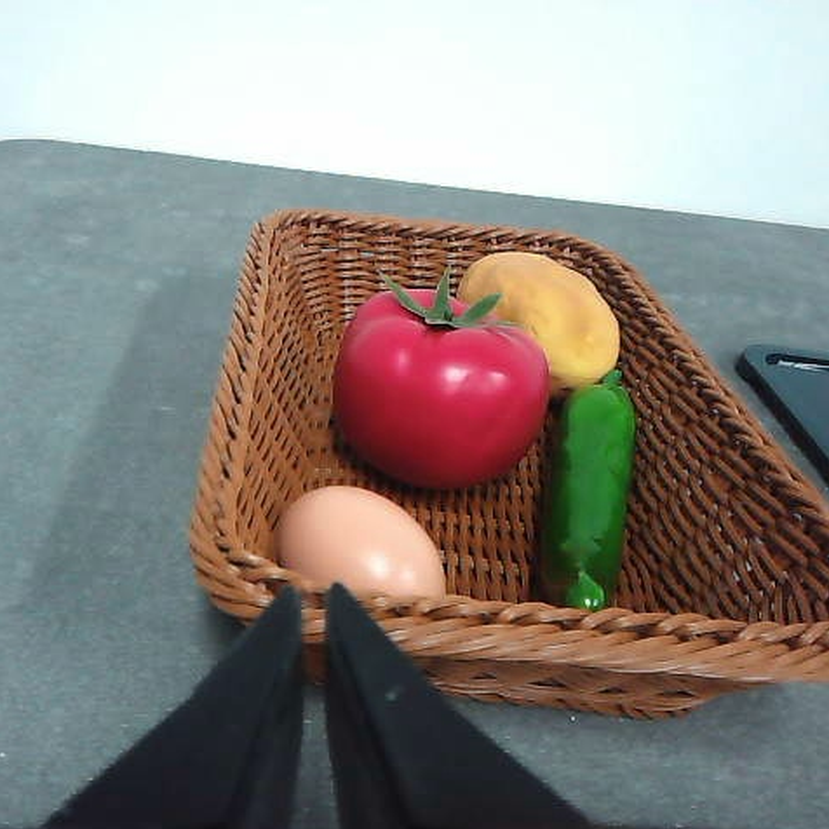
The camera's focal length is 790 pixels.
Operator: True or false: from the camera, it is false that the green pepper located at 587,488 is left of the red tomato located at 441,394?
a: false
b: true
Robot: b
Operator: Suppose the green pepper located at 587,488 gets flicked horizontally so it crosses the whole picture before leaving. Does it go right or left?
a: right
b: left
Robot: b
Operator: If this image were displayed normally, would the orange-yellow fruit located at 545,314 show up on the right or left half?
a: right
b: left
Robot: a
